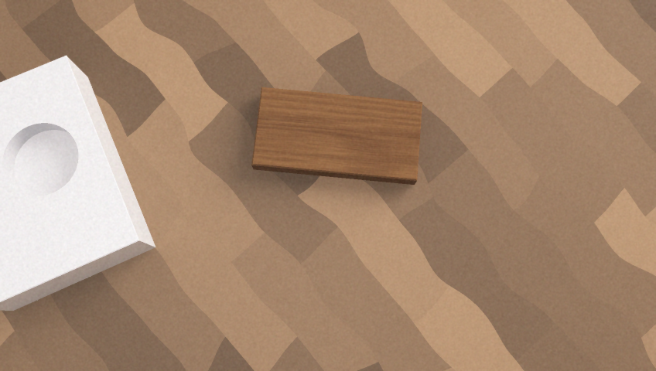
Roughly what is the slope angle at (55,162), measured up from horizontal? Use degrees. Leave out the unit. 0
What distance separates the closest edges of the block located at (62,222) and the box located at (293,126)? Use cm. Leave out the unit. 7
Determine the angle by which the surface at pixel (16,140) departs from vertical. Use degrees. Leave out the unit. 1
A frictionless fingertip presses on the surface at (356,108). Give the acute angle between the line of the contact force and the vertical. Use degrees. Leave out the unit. 0
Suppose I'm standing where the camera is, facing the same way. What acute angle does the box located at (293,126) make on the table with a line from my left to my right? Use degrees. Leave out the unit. 6
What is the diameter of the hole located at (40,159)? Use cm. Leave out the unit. 4
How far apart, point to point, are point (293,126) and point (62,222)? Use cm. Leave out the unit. 14
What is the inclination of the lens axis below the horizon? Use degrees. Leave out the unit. 78
